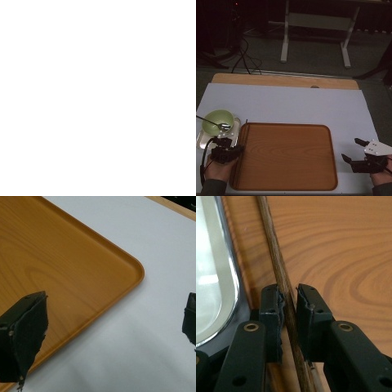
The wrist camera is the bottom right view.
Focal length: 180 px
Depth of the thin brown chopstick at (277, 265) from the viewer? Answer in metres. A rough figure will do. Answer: 0.12
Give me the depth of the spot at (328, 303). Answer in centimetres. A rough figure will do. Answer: 13
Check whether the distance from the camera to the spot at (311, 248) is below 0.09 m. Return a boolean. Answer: False
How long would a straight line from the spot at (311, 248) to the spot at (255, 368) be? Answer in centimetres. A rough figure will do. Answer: 11
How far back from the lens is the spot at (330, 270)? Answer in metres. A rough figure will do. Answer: 0.14
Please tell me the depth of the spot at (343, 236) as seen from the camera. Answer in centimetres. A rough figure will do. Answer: 16
